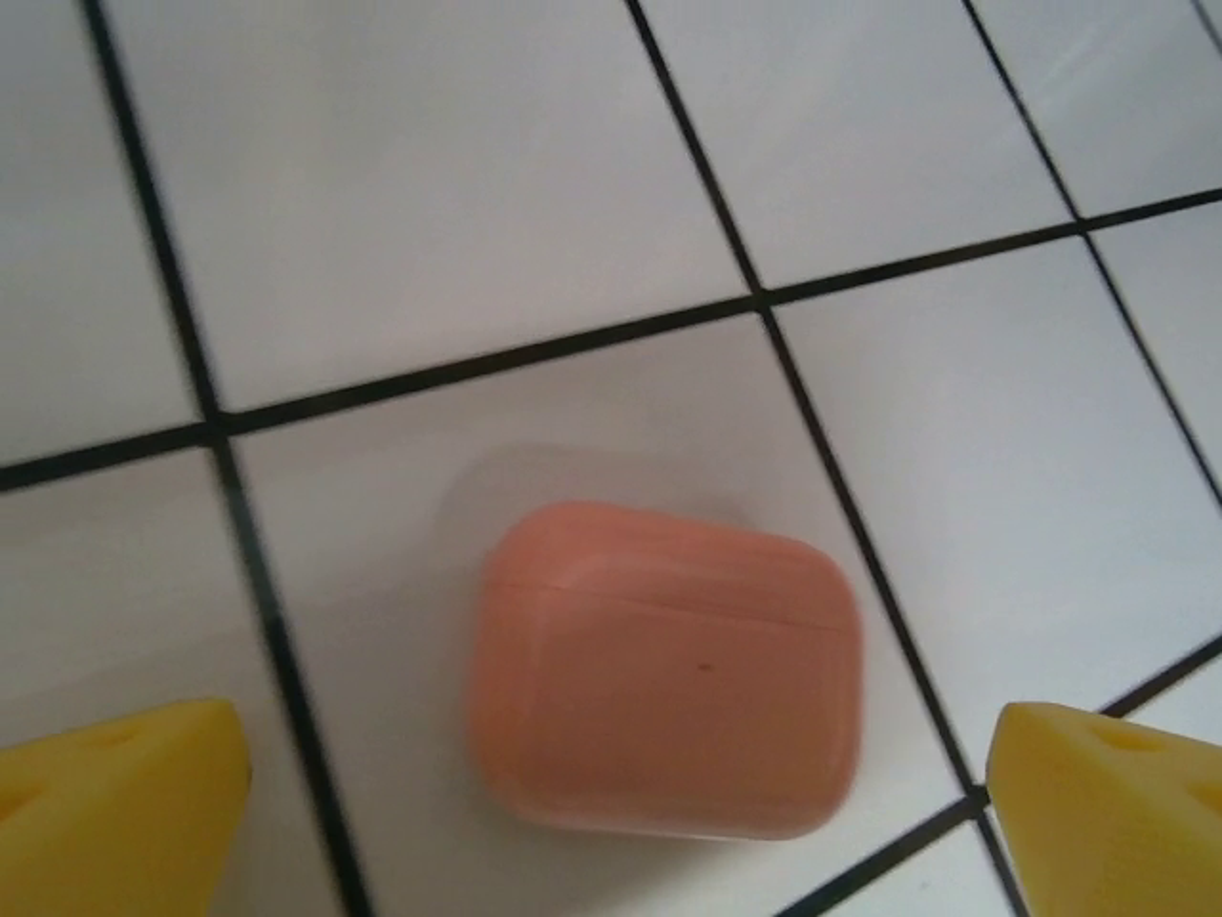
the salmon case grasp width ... 58 millimetres.
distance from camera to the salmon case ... 102 millimetres.
